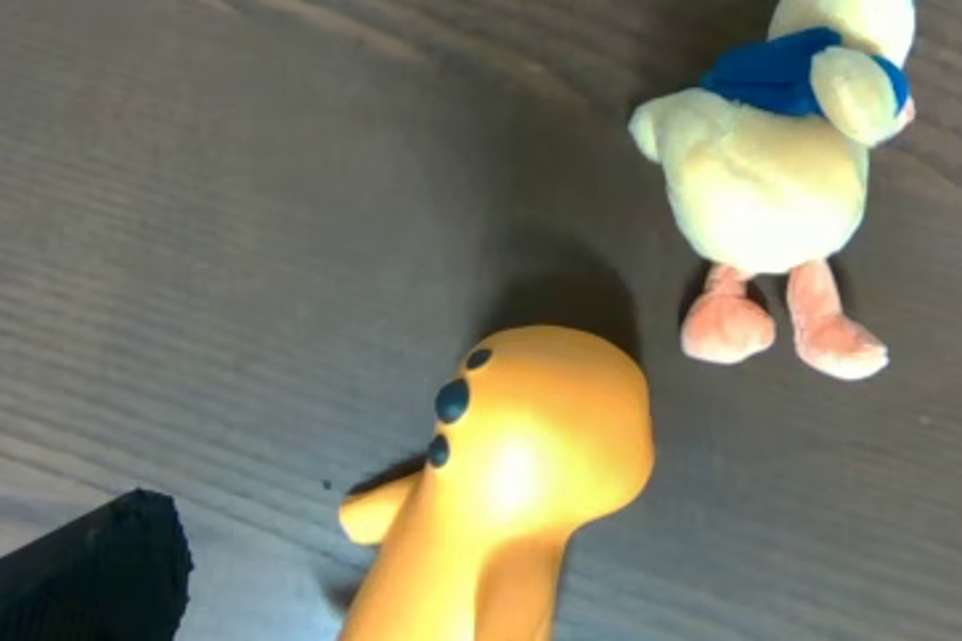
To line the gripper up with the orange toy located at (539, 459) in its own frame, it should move 11 mm left and 91 mm down.
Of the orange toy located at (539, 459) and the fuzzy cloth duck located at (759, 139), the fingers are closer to the orange toy.
